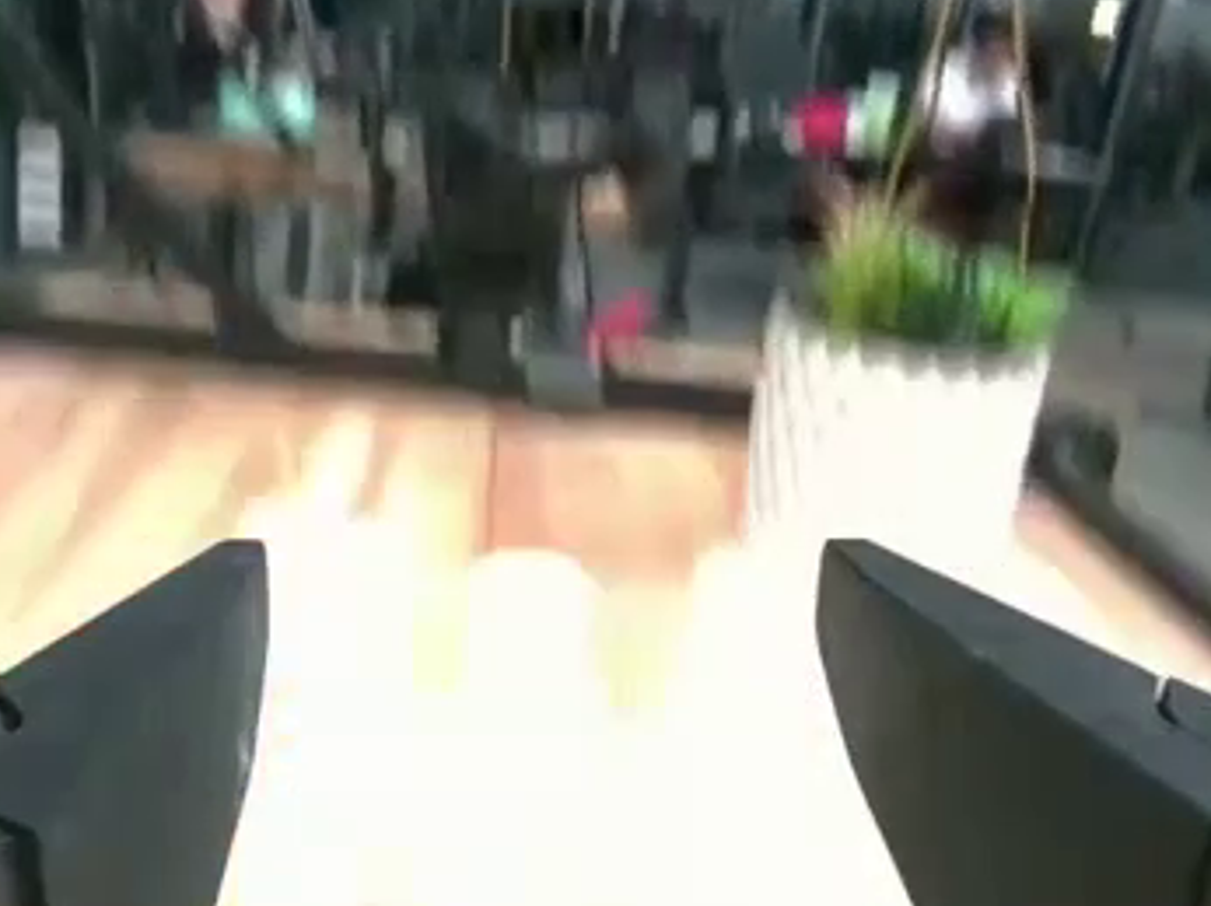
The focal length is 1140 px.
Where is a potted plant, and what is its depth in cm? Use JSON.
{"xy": [915, 323], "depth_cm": 51.6}
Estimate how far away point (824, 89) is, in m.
3.735
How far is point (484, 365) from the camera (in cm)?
77.1
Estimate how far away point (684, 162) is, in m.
0.571
